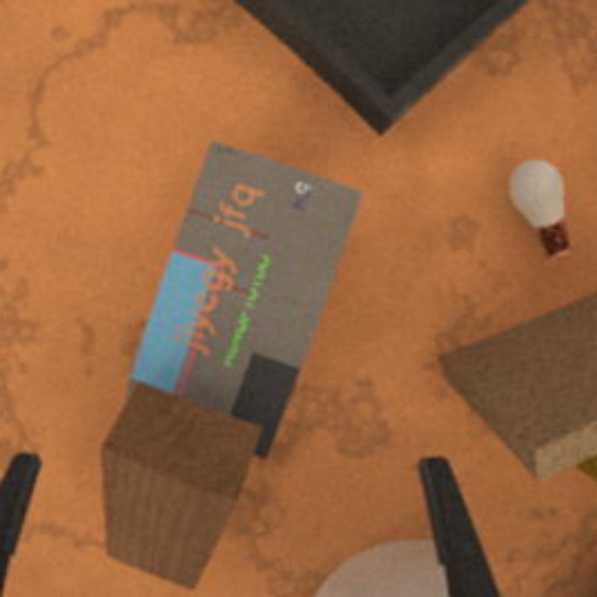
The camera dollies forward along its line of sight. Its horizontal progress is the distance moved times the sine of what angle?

2 degrees.

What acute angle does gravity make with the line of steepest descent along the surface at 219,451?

38 degrees.

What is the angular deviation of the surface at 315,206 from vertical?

90 degrees.

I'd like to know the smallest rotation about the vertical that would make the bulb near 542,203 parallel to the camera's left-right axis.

69 degrees.

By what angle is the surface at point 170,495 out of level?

38 degrees.

